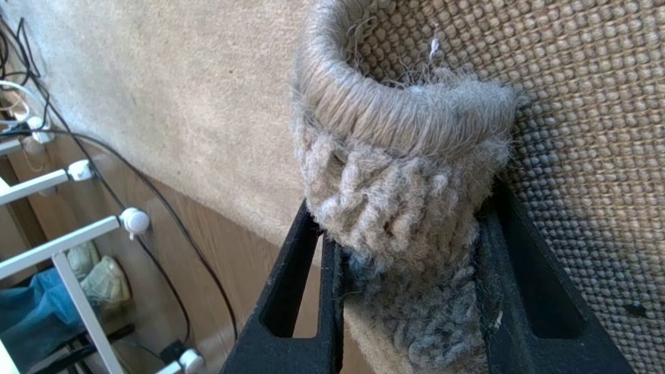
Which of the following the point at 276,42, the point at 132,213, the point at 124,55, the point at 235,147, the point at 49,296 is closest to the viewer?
the point at 276,42

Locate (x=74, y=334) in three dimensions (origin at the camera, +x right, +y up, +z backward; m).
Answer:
(-0.712, -0.410, -1.384)

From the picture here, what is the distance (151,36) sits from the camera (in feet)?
2.10

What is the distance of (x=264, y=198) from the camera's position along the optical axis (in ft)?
1.92

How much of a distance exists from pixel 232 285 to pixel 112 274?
0.69 meters

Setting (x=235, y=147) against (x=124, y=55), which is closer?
(x=235, y=147)

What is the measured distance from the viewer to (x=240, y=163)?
23.35 inches

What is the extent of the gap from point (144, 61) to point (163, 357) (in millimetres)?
808

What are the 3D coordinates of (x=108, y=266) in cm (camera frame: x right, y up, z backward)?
(-59.0, -21.1, -133.1)

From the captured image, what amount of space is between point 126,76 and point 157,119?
0.09 m

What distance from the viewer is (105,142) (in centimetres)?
97.1

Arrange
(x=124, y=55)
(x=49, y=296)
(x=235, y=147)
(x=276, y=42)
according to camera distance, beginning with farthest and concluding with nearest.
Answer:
(x=49, y=296)
(x=124, y=55)
(x=235, y=147)
(x=276, y=42)

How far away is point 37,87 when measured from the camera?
3.722ft

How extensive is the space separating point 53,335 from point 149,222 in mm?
633

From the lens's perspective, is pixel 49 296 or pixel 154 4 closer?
pixel 154 4

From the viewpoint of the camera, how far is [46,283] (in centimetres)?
140.4

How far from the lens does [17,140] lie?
4.650 ft

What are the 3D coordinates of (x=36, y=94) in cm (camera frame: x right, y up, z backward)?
(-68.0, 21.3, -118.6)

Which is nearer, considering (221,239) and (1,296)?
(221,239)

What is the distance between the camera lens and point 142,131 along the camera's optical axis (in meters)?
0.80

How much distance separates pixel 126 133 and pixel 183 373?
2.027 feet

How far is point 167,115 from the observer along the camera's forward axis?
2.314 feet

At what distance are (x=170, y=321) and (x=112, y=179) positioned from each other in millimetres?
349
